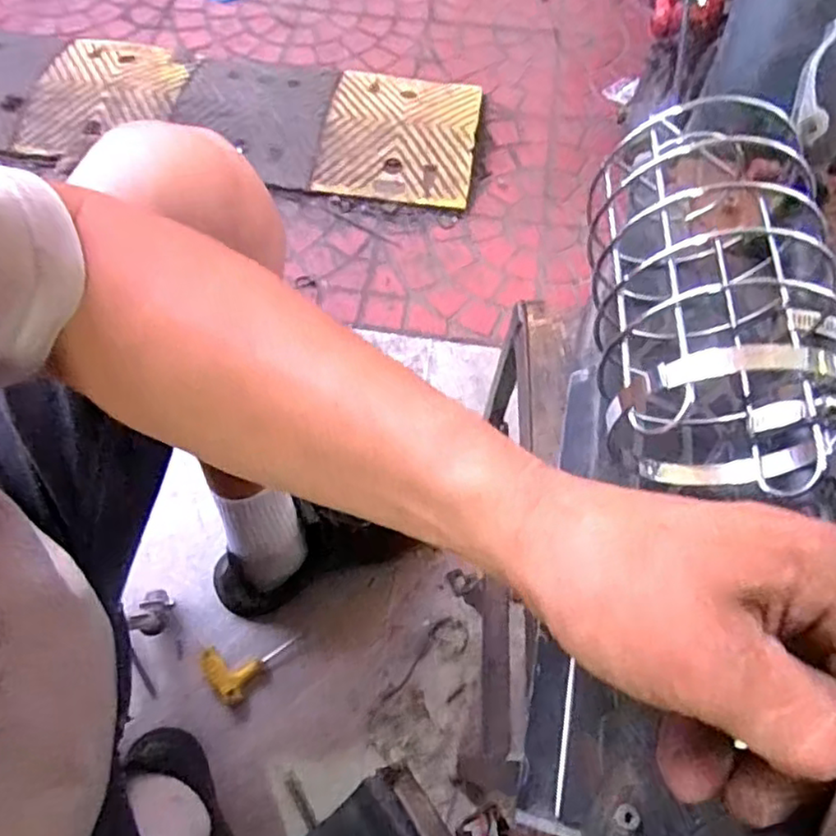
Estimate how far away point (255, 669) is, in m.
0.773
